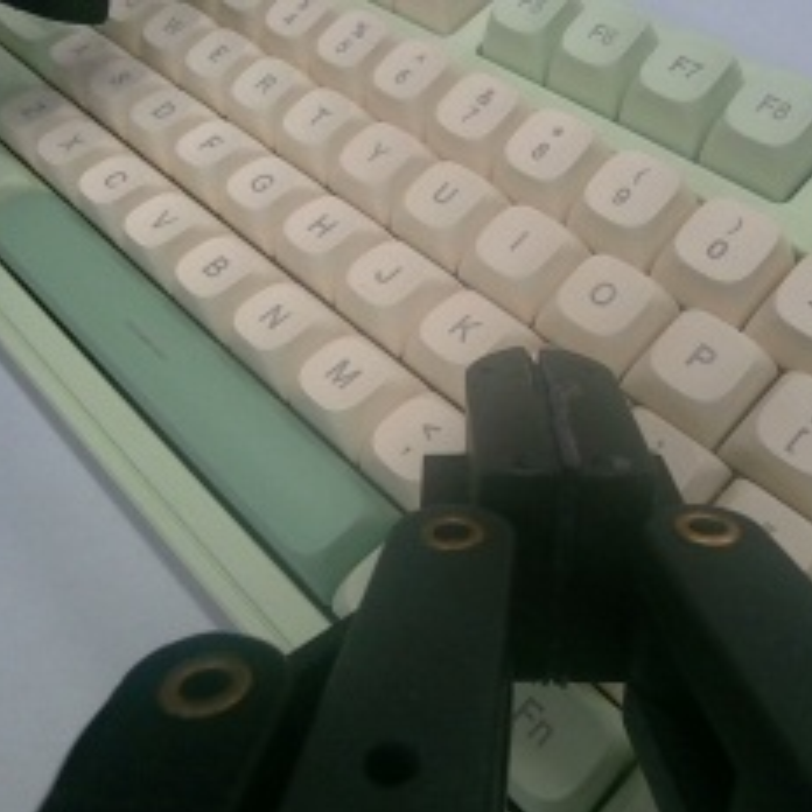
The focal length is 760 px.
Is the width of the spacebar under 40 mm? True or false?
True.

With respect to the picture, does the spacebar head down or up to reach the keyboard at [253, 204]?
Up.

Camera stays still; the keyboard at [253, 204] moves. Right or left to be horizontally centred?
Right.

